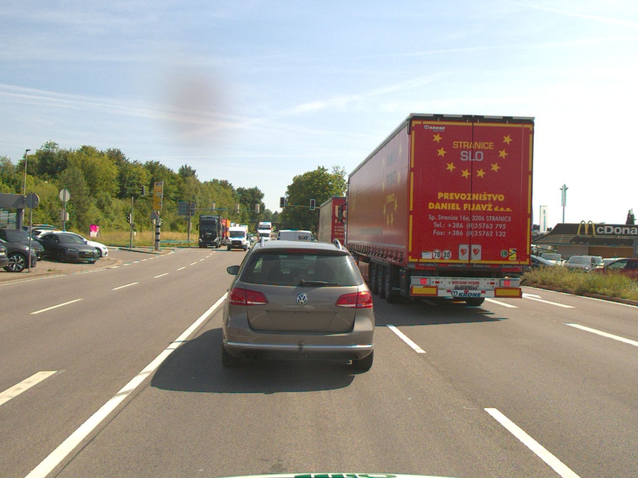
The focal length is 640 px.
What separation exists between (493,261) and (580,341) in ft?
10.2

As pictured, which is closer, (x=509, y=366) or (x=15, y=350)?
(x=509, y=366)

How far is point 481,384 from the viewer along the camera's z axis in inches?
274

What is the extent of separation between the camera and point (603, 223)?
5594cm

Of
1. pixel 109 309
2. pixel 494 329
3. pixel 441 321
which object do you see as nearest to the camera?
pixel 494 329

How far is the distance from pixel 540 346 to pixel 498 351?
945mm

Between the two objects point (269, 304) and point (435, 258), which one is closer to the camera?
point (269, 304)

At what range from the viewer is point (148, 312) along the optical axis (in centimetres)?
1313

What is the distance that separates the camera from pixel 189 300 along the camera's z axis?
1549cm

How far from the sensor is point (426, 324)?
1210cm

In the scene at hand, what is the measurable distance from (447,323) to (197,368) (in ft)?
19.7

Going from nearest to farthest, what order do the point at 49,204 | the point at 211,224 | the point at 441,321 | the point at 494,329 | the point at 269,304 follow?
the point at 269,304
the point at 494,329
the point at 441,321
the point at 49,204
the point at 211,224

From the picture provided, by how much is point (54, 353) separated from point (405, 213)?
294 inches

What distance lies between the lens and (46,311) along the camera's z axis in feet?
43.7

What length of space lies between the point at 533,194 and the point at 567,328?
107 inches

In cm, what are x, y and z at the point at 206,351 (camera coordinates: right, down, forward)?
(-148, 142, 847)

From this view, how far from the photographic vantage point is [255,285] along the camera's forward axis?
263 inches

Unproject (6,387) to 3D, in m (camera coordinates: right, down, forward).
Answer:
(-3.22, 1.46, 6.61)

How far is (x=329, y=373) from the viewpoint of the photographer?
6905 millimetres

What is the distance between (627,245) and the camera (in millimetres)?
53336

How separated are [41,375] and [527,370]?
5.61 meters

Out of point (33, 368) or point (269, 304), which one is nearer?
point (269, 304)

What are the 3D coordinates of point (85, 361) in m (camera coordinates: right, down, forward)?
(-2.85, 1.43, 7.85)
